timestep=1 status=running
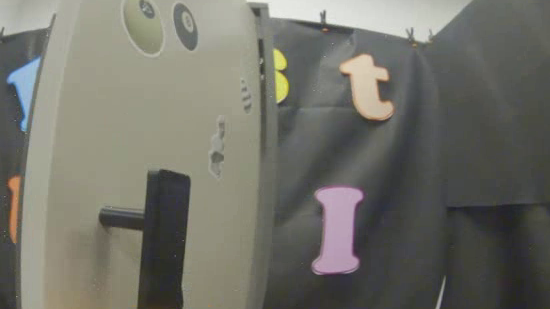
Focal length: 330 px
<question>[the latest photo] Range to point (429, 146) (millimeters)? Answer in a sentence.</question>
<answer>Point (429, 146) sits about 1100 mm away.</answer>
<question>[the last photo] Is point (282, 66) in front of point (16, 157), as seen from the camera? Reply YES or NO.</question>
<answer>NO</answer>
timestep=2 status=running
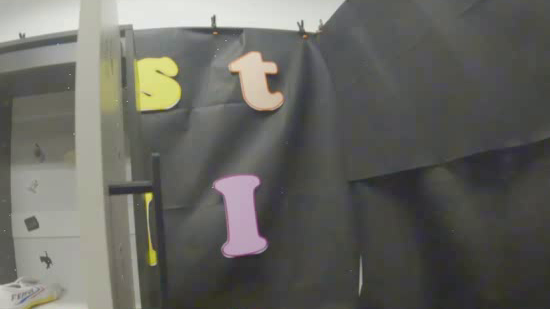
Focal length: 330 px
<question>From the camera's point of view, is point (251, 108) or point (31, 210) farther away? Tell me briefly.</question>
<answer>Point (251, 108).</answer>
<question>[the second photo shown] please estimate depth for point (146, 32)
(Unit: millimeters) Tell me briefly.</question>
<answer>Approximately 1207 mm.</answer>
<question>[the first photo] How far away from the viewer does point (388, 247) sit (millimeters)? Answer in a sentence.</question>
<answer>That's 1017 mm.</answer>
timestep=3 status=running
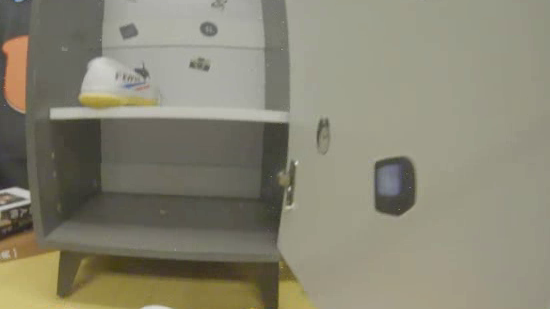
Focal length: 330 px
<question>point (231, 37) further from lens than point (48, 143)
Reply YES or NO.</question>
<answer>YES</answer>
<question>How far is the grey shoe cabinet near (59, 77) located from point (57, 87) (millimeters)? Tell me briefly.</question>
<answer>About 21 mm, straight-line.</answer>
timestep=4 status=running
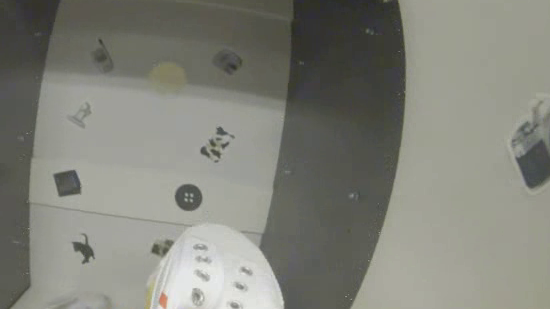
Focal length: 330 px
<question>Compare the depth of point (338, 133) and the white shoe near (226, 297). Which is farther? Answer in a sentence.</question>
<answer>It's point (338, 133).</answer>
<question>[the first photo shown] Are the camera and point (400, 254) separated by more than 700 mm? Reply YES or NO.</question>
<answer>YES</answer>
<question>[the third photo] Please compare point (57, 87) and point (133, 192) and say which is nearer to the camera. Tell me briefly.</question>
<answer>point (57, 87)</answer>
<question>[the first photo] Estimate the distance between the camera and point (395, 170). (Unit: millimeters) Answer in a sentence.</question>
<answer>It's 1078 mm away.</answer>
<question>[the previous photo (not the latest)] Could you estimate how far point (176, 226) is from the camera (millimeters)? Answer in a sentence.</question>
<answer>Point (176, 226) sits about 468 mm away.</answer>
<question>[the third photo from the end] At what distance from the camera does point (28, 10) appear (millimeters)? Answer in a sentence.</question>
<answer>It's 1328 mm away.</answer>
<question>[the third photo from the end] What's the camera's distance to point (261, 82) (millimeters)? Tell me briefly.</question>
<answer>1248 mm.</answer>
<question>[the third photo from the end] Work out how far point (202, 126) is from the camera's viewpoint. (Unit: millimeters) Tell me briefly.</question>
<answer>1151 mm.</answer>
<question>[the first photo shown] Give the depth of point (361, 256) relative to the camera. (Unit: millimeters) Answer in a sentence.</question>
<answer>It's 1006 mm away.</answer>
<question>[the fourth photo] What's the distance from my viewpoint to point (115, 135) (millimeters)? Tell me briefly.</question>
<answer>Approximately 404 mm.</answer>
